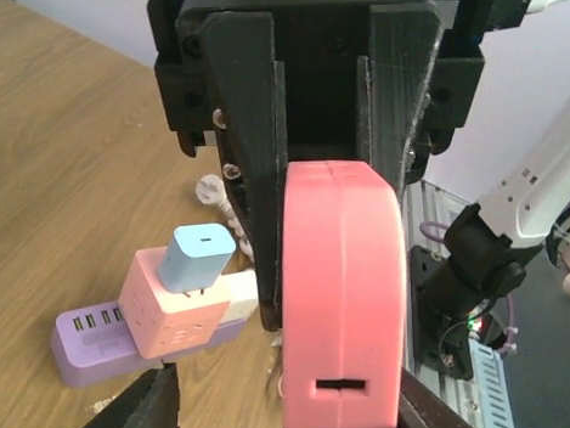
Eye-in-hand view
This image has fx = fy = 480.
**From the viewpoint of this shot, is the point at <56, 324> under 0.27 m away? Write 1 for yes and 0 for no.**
0

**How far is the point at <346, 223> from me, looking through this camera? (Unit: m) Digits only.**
0.067

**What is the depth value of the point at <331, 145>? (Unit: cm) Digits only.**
16.2

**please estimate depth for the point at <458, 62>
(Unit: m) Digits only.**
0.156

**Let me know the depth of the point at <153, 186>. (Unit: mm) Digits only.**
547

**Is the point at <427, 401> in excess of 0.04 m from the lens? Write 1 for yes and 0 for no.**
1

